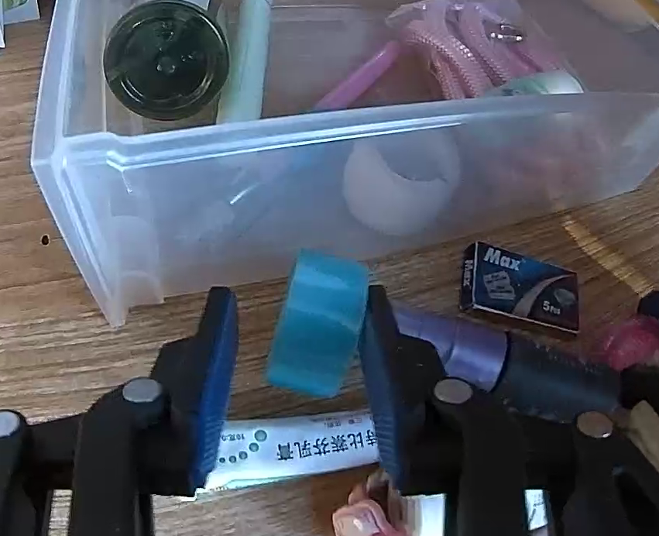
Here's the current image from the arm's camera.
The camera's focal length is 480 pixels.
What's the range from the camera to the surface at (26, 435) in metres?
0.066 metres.

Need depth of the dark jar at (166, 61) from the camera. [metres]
0.132 metres.

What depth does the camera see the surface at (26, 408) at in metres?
0.115 metres.

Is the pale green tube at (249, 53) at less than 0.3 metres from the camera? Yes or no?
Yes.

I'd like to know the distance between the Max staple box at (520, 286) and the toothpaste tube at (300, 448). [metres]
0.097 metres.

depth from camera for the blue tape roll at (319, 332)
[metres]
0.111 metres.

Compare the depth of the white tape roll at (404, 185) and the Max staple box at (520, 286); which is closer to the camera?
The white tape roll.

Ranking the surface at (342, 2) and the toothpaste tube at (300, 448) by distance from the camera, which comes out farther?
The surface at (342, 2).

